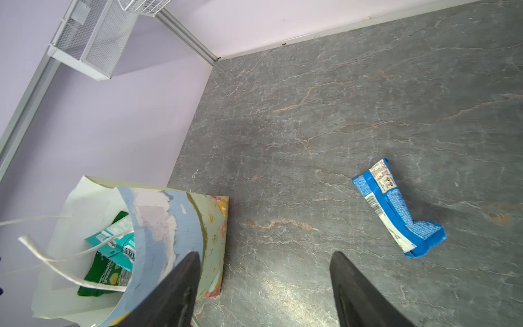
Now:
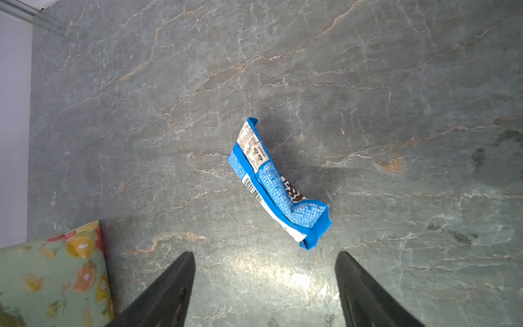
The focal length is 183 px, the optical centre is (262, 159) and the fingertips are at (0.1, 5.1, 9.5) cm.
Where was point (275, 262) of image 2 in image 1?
[379, 263]
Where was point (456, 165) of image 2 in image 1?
out of view
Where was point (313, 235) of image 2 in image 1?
[424, 246]
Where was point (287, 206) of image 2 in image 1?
[410, 218]
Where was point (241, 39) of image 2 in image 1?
[378, 107]
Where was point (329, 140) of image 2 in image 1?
[443, 187]
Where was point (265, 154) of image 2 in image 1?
[395, 183]
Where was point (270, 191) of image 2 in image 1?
[396, 206]
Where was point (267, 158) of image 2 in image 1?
[396, 185]
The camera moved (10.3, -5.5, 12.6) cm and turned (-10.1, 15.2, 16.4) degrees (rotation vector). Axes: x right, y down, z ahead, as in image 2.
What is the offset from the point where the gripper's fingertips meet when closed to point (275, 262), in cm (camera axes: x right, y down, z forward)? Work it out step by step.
Match in image 1: (379, 263)
Lens distortion: small
Without the rotation = (379, 263) rotated by (10.1, -15.2, -16.4) degrees = (330, 191)
Parallax in y = 191 - 262 = -71 px
Pixels from centre = 191 - 159 = 32 px
Depth = (focal length * move down - pixels from centre * move ahead) / parallax = (183 * (-5.5) - 32 * 12.6) / (-71) = (-1006.5 - 403.2) / (-71) = -1409.7 / (-71) = 19.9 cm
Right of the camera ~ 1.4 cm
Down from the camera ~ 10.4 cm
Offset = (right, down, depth) - fingertips = (1.4, 10.4, 19.9) - (0.1, 5.1, 9.5) = (1.3, 5.3, 10.4) cm
Would closing now pinch that exact spot? no
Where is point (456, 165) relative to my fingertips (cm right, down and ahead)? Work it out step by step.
Match in image 1: out of view, so can't triangulate
Depth by eye ~ 13.8 cm
Right of the camera = (x - centre x) * depth / focal length = (456 - 262) * 13.8 / 183 = 14.6 cm
Down from the camera = (y - centre y) * depth / focal length = (165 - 159) * 13.8 / 183 = 0.5 cm
Offset = (right, down, depth) - fingertips = (14.6, 0.5, 13.8) - (0.1, 5.1, 9.5) = (14.5, -4.6, 4.3) cm
Would closing now pinch that exact spot? no
